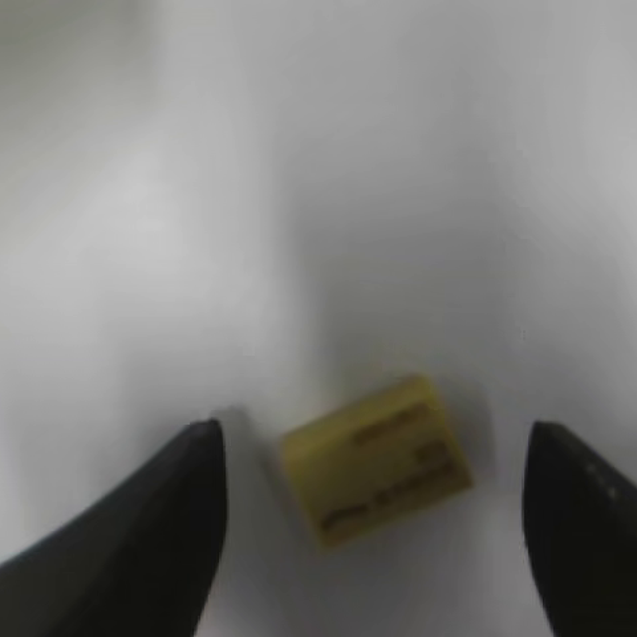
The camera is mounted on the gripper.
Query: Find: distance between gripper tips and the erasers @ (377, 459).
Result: Looks like 0.3 cm.
